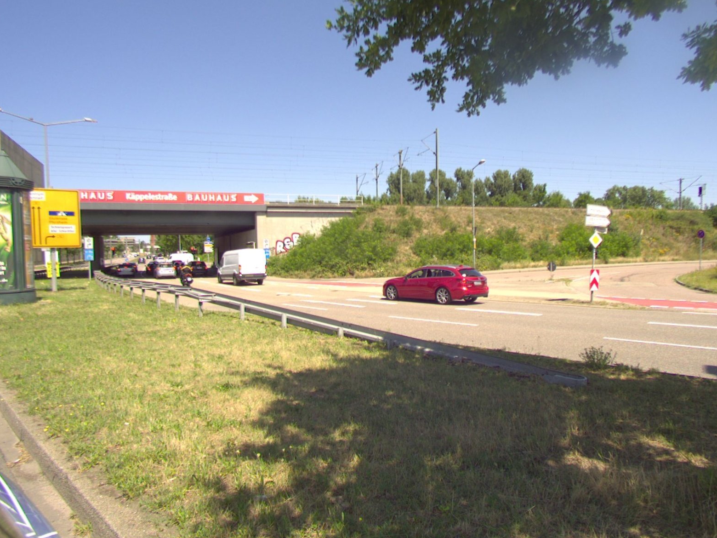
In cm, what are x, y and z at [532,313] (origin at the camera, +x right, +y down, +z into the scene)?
(533, 132, 1387)

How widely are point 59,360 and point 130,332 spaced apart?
3396 millimetres

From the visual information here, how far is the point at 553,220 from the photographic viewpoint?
52.3 m

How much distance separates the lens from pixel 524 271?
123 feet

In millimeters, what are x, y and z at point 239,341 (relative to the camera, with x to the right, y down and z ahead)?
(-2202, 1296, 8579)

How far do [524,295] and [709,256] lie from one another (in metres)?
40.6

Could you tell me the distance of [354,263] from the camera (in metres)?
39.2

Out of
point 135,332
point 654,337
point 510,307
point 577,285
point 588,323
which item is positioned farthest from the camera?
point 577,285

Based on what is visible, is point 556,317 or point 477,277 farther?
point 477,277

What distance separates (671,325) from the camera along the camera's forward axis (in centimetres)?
1058

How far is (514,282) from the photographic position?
97.2 feet

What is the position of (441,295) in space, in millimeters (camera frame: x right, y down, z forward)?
(3114, 955, 16985)

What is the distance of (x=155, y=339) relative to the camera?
891 cm

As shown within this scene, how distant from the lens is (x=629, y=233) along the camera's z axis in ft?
172

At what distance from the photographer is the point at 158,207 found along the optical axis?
139 feet

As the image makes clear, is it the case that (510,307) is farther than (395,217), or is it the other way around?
(395,217)

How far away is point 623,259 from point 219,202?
3926 cm

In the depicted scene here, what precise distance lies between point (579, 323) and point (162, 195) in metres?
39.8

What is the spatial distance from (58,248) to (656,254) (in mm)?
54213

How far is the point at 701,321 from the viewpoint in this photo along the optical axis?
11.3 metres

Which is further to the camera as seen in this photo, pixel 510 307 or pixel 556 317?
pixel 510 307

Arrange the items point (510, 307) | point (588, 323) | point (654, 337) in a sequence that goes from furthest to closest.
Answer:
point (510, 307) > point (588, 323) > point (654, 337)

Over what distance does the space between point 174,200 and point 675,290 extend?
39.3 metres
